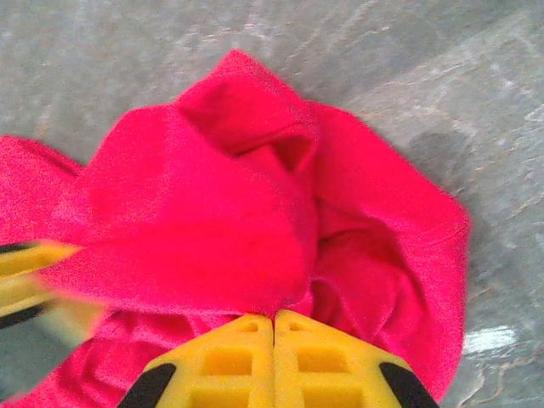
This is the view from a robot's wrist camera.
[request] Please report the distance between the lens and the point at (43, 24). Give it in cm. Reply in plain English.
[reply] About 29.8 cm from the camera.
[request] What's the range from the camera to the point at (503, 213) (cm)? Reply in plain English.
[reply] 16.6 cm from the camera.
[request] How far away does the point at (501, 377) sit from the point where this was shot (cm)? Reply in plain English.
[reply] The camera is 17.6 cm from the point at (501, 377).
